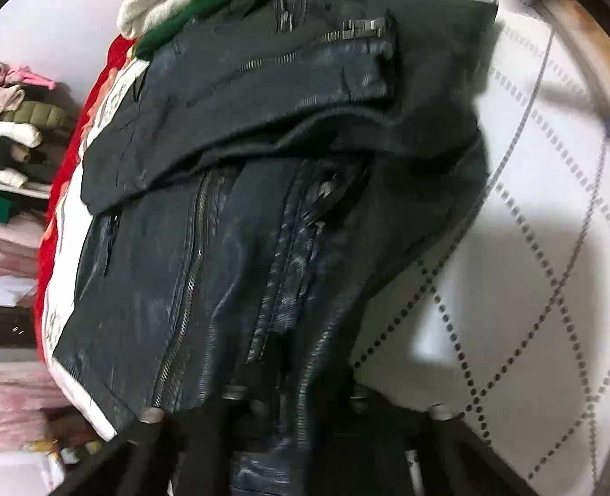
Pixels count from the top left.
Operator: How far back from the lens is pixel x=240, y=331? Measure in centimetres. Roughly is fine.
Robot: ~12 cm
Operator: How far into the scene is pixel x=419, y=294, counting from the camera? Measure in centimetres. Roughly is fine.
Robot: ~12 cm
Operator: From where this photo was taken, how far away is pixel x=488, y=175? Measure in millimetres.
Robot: ~117 mm
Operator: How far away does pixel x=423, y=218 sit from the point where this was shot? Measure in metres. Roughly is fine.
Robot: ~0.11 m
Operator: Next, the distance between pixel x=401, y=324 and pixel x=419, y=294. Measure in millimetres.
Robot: ~17 mm
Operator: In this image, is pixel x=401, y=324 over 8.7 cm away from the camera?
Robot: yes
